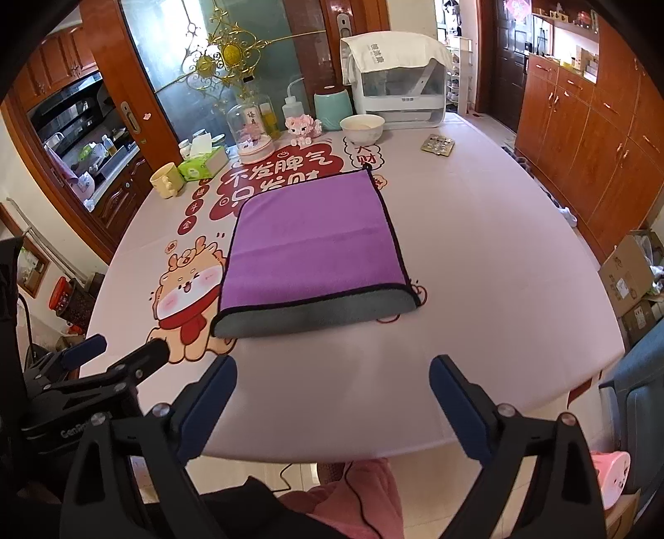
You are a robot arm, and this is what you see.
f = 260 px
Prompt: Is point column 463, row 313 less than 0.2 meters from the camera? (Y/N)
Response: N

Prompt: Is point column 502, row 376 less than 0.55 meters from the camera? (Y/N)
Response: Y

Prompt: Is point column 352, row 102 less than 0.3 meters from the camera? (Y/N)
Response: N

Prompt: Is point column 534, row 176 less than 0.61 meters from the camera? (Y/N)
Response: N

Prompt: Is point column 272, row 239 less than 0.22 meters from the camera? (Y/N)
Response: N

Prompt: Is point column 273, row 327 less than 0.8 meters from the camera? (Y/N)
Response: Y

